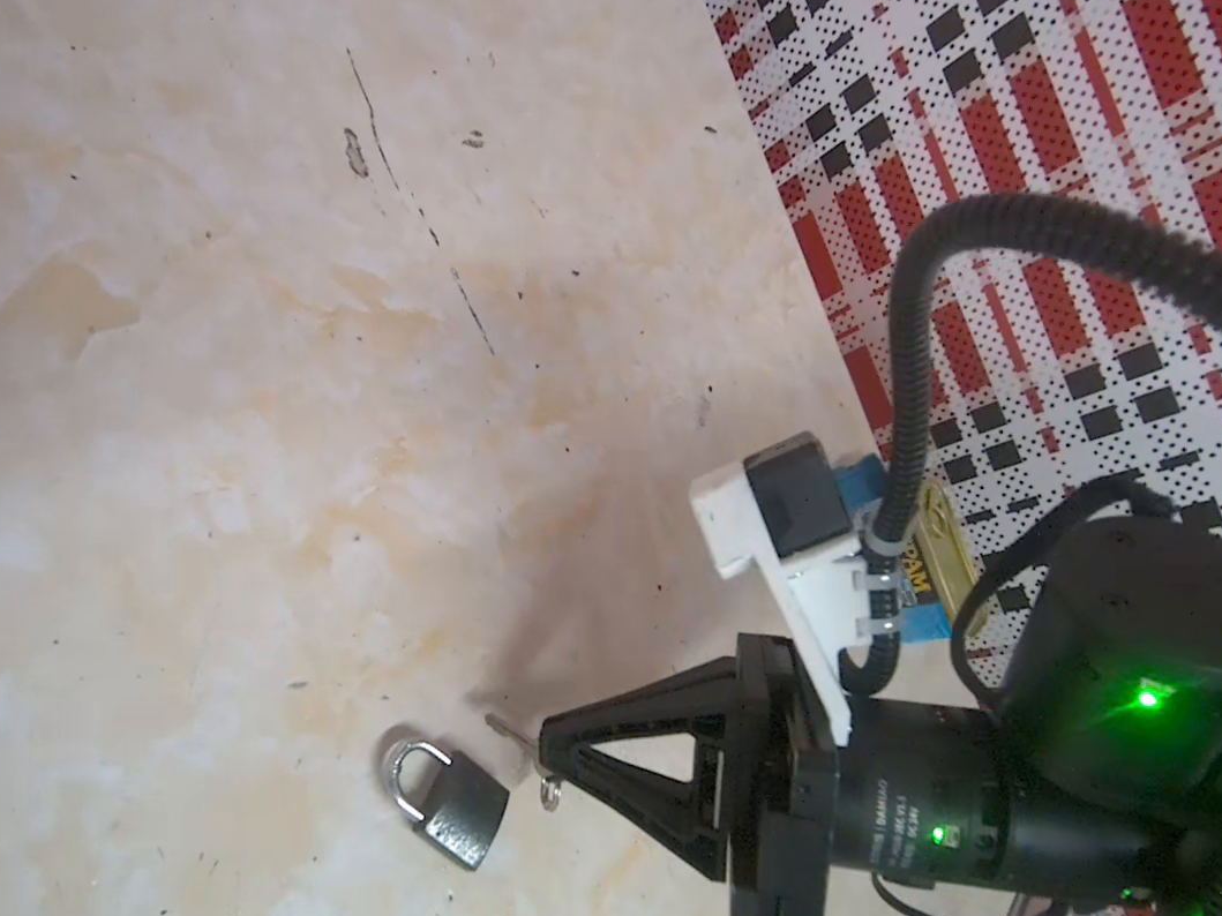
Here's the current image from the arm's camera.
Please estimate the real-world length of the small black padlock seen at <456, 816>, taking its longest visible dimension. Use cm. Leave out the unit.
4.8

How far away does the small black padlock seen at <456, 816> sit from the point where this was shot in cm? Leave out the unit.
29.1

